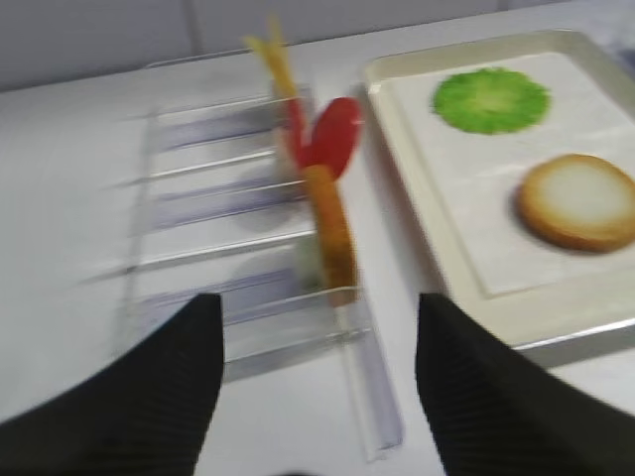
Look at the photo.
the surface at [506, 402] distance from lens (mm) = 71
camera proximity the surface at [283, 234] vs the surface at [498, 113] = surface at [283, 234]
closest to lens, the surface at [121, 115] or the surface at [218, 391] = surface at [218, 391]
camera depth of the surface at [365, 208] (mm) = 425
